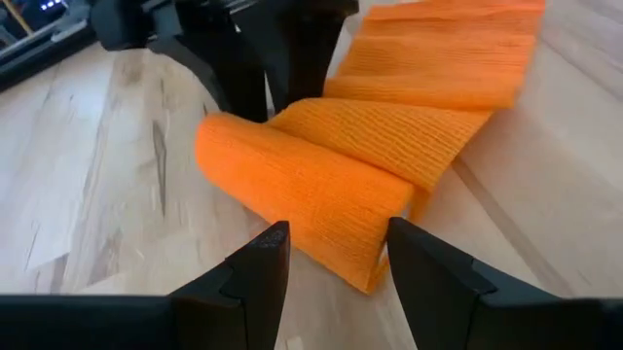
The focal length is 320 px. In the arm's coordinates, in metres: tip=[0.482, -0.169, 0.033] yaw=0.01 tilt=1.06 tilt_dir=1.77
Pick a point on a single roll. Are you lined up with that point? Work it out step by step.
Single roll: pixel (303, 198)
Where the gripper would land if lowered straight down: (346, 238)
Error right in the picture ≈ -0.015 m
Error up in the picture ≈ 0.017 m
Picture right, in the arm's axes = (cos(yaw), sin(yaw)) = (cos(0.01), sin(0.01)) = (1.000, 0.010)
Picture up, in the arm's axes = (-sin(yaw), cos(yaw)) = (-0.010, 1.000)
Move = error right * picture right + error up * picture up = -0.015 * (1.000, 0.010) + 0.017 * (-0.010, 1.000) = (-0.015, 0.017) m
New position = tip + move = (0.482, -0.169) + (-0.015, 0.017) = (0.467, -0.152) m
Distance to move = sqrt((-0.015)^2 + 0.017^2) = 0.023 m
Lined up (within 0.02 m)? 0.023 >= 0.02, so no
